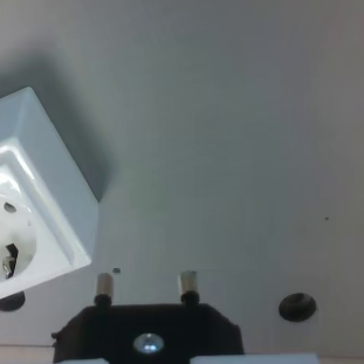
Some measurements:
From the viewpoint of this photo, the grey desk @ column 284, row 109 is 297 millimetres away.
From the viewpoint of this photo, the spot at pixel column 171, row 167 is 306 millimetres away.
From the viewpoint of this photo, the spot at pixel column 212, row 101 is 292 millimetres away.
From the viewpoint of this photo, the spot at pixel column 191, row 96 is 291 millimetres away.
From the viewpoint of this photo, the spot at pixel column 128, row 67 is 283 millimetres away.
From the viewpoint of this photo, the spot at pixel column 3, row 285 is 272 millimetres away.
